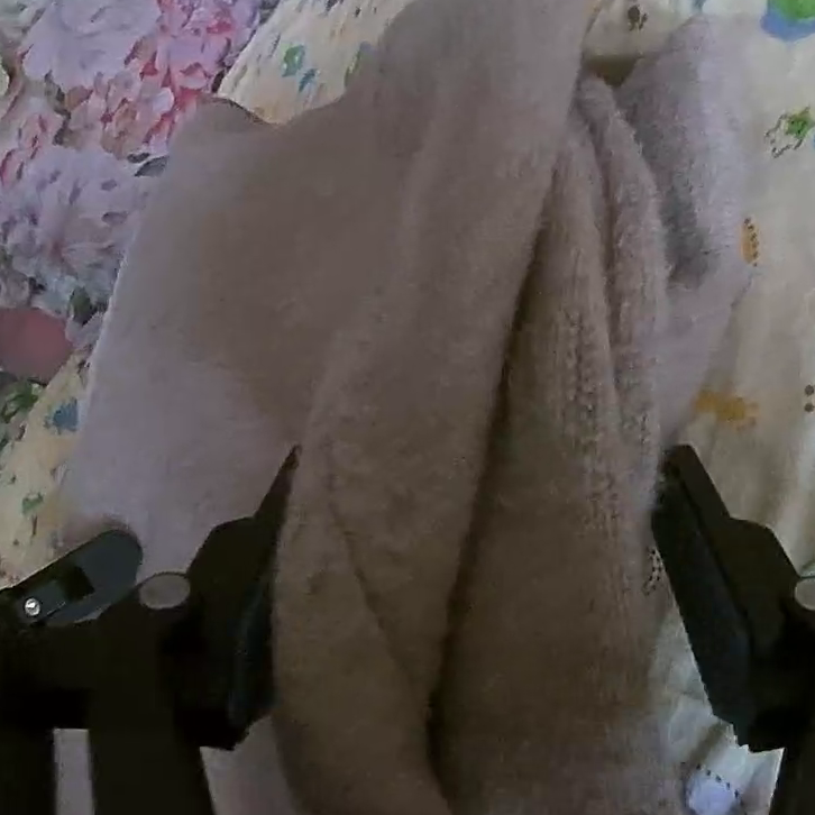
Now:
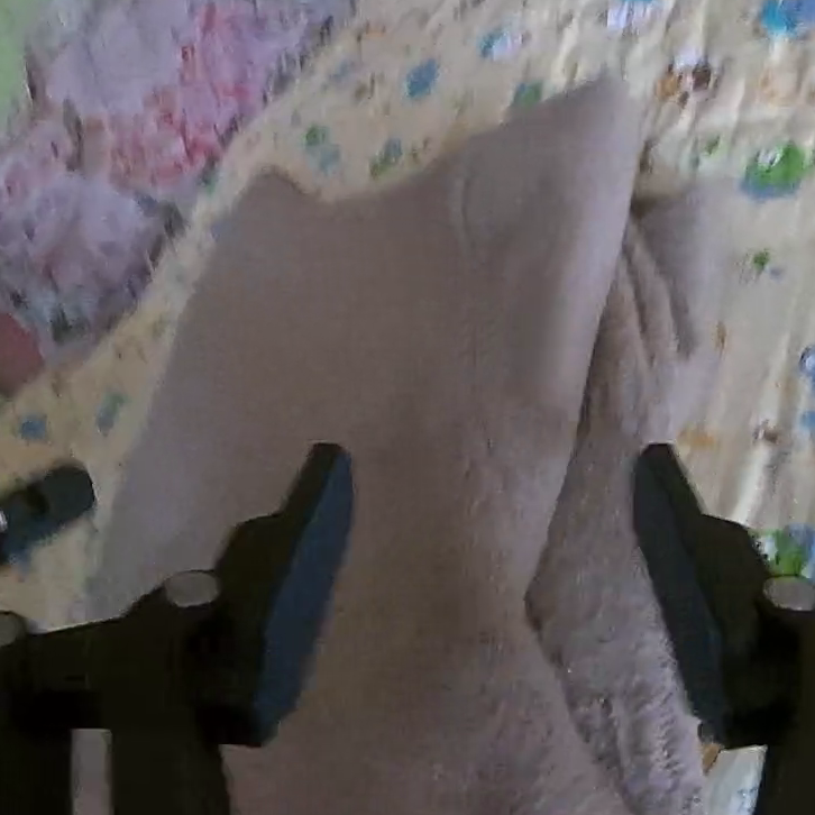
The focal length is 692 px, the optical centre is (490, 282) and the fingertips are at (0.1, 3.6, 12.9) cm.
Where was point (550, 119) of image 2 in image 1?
out of view
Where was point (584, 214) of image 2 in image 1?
[503, 73]
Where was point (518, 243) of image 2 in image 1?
[431, 123]
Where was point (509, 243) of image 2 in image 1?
[423, 125]
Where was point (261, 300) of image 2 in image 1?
[204, 244]
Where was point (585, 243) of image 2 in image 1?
[504, 110]
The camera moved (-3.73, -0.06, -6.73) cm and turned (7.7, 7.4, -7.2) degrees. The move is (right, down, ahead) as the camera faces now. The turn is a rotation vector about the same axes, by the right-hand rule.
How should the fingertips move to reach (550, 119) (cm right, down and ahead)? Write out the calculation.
Same point in image 1: out of view, so can't triangulate
Depth: about 22.8 cm
Right of the camera = (x - centre x) * depth / focal length = (550 - 490) * 22.8 / 692 = 2.0 cm
Down from the camera = (y - centre y) * depth / focal length = (119 - 282) * 22.8 / 692 = -5.4 cm
Offset = (right, down, depth) - fingertips = (2.0, -5.4, 22.8) - (0.1, 3.6, 12.9) = (1.9, -9.0, 9.9) cm
Between the fingers? no
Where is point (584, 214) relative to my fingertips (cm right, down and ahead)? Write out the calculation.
Same point in image 1: (503, 73)
Lens distortion: small
Without the rotation = (503, 73) rotated by (-7.7, -7.4, 7.2) degrees = (434, 168)
Disparity in x = 434 - 584 = -150 px
Pixels from centre = 434 - 490 = -56 px
Depth = (focal length * move right - pixels from centre * move ahead) / disparity = (692 * (-3.73) - (-56) * (-6.73)) / (-150) = (-2581.16 - 376.88) / (-150) = -2958.04 / (-150) = 19.7 cm
Right of the camera = (x - centre x) * depth / focal length = (584 - 490) * 19.7 / 692 = 2.7 cm
Down from the camera = (y - centre y) * depth / focal length = (214 - 282) * 19.7 / 692 = -1.9 cm
Offset = (right, down, depth) - fingertips = (2.7, -1.9, 19.7) - (0.1, 3.6, 12.9) = (2.6, -5.5, 6.8) cm
Between the fingers? no
